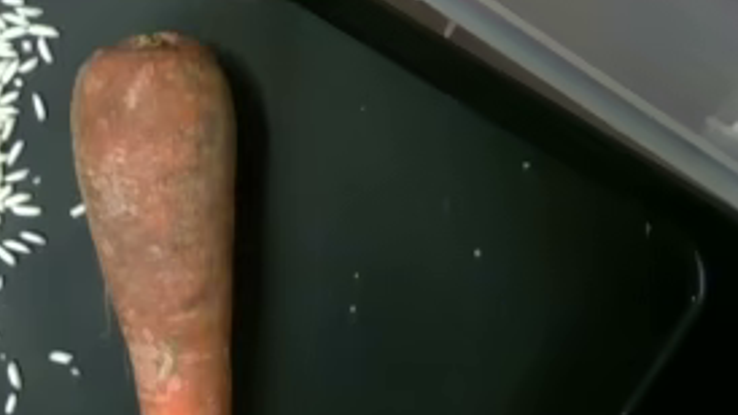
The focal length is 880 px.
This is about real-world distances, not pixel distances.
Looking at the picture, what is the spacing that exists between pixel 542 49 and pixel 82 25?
10.8 centimetres

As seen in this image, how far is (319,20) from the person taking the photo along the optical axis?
0.200 m

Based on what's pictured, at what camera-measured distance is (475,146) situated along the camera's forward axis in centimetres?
21.0

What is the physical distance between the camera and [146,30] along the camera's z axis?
19.9 cm

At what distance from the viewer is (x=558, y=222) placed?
216 millimetres

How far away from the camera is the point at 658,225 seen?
8.55 inches

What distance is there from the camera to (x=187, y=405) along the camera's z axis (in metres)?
0.200

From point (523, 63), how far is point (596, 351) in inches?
2.95

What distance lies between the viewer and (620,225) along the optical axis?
0.711 feet

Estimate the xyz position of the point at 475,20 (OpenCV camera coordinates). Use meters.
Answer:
(0.025, -0.043, 0.201)

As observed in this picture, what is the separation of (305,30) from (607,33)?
0.071m

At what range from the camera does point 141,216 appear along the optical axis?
17.8 cm

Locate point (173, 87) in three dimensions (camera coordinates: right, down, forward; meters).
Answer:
(-0.039, -0.024, 0.172)

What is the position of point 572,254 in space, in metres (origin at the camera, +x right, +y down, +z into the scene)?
(0.049, 0.011, 0.218)

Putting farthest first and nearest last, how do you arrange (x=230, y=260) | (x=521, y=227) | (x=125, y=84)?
1. (x=521, y=227)
2. (x=230, y=260)
3. (x=125, y=84)

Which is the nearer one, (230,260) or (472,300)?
(230,260)

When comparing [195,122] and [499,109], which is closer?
[195,122]

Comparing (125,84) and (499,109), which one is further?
(499,109)

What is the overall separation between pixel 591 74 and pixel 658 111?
19mm

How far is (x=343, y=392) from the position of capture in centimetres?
22.5

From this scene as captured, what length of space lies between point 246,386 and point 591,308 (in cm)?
8.7

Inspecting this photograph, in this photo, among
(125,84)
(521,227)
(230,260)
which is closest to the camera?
(125,84)
